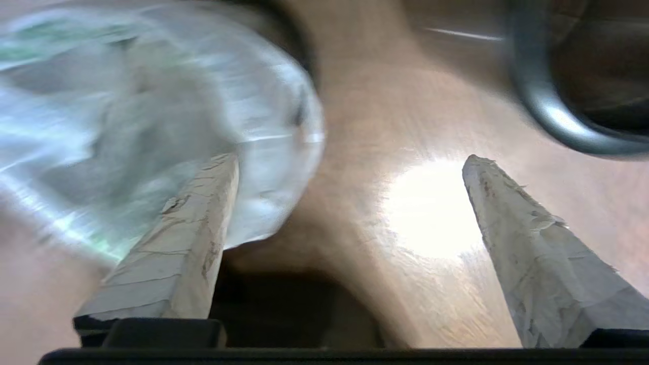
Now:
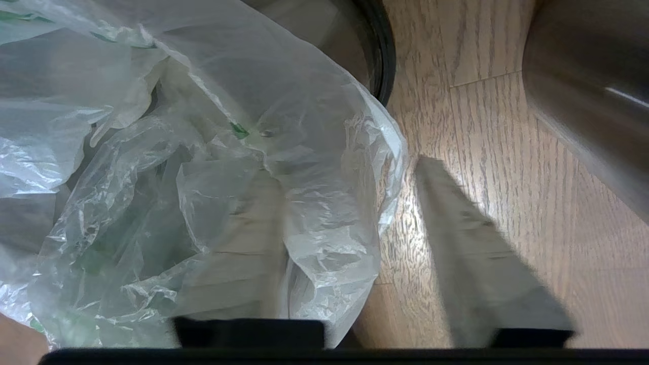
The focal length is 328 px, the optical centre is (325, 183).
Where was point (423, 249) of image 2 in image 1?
[382, 196]
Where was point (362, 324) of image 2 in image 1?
[357, 284]
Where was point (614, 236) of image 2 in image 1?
[519, 139]
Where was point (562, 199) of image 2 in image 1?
[469, 120]
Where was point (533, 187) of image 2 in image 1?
[444, 116]
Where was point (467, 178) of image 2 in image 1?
[393, 124]
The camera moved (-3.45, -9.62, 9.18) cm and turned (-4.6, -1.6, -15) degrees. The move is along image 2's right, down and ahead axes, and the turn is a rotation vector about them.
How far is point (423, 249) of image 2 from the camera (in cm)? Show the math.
Same point in image 1: (382, 196)
Lens distortion: small
Without the rotation = (382, 196) rotated by (4.6, 1.6, 15) degrees = (389, 186)
Parallax in y = 186 - 249 = -63 px
Pixels from centre = 186 - 183 = 3 px
Depth = (focal length * move down - pixels from centre * move ahead) / parallax = (328 * (-9.62) - 3 * 9.18) / (-63) = (-3155.36 - 27.54) / (-63) = -3182.9 / (-63) = 50.5 cm
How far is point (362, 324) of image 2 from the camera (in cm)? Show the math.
Same point in image 1: (357, 284)
Lens distortion: small
Without the rotation = (357, 284) rotated by (4.6, 1.6, 15) degrees = (342, 262)
Parallax in y = 262 - 324 = -62 px
Pixels from centre = 262 - 183 = 79 px
Depth = (focal length * move down - pixels from centre * move ahead) / parallax = (328 * (-9.62) - 79 * 9.18) / (-62) = (-3155.36 - 725.22) / (-62) = -3880.58 / (-62) = 62.6 cm
